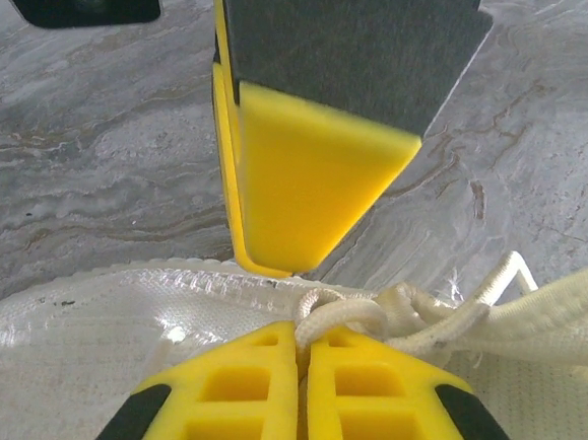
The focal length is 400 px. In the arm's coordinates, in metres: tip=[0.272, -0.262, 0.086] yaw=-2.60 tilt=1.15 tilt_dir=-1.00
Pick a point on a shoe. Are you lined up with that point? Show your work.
Shoe: pixel (61, 351)
Spot straight below the gripper: (319, 414)
Gap right in the image ≈ -0.091 m
Gap up in the image ≈ 0.015 m
Image right, in the arm's axes = (cos(yaw), sin(yaw)) = (cos(-2.60), sin(-2.60)) = (-0.857, -0.516)
Image up, in the arm's axes = (-sin(yaw), cos(yaw)) = (0.516, -0.857)
Move = gap right × image right + gap up × image up = -0.091 × (-0.857, -0.516) + 0.015 × (0.516, -0.857) = (0.086, 0.034) m
Target = tip + move = (0.272, -0.262) + (0.086, 0.034) = (0.358, -0.228) m
Distance to move = √(0.086² + 0.034²) = 0.092 m
Lined up (within 0.02 m)? 0.092 ≥ 0.02, so no
